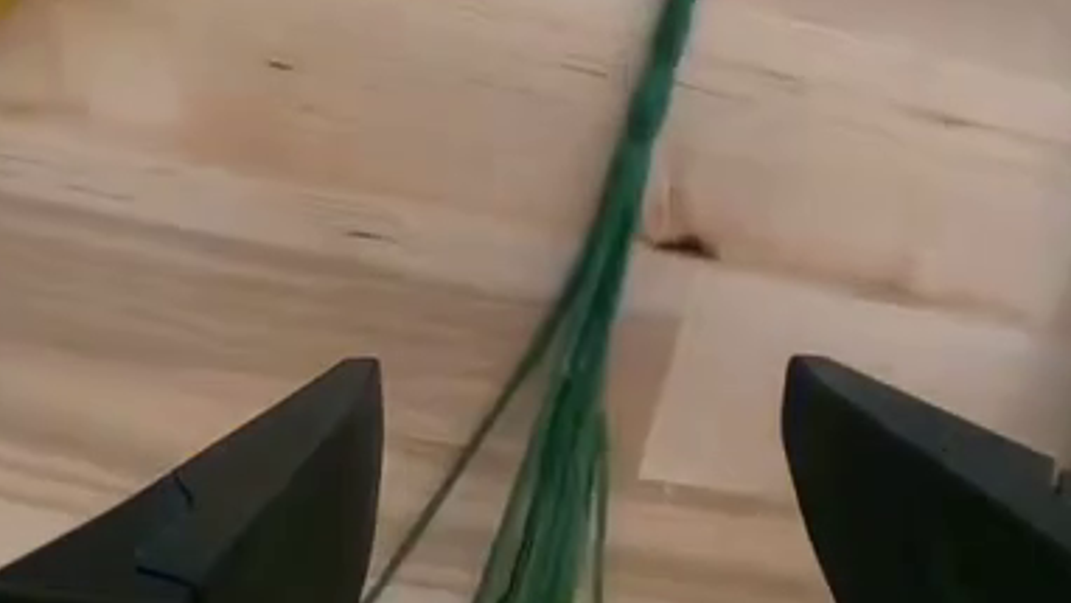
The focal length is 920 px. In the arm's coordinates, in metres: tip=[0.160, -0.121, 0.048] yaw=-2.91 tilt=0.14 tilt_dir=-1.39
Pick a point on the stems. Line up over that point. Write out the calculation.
Stems: at (592, 380)
Where the gripper would land: (567, 266)
Error right in the image ~ 0.005 m
Error up in the image ~ -0.023 m
Image right, in the arm's axes = (cos(yaw), sin(yaw)) = (cos(-2.91), sin(-2.91)) = (-0.973, -0.230)
Image up, in the arm's axes = (-sin(yaw), cos(yaw)) = (0.230, -0.973)
Move = error right * image right + error up * image up = 0.005 * (-0.973, -0.230) + (-0.023) * (0.230, -0.973) = (-0.010, 0.021) m
Goal = tip + move = (0.160, -0.121) + (-0.010, 0.021) = (0.150, -0.100) m
Length of the move = sqrt((-0.010)**2 + 0.021**2) = 0.023 m
Lined up before moving (within 0.02 m)? 0.023 >= 0.02, so no
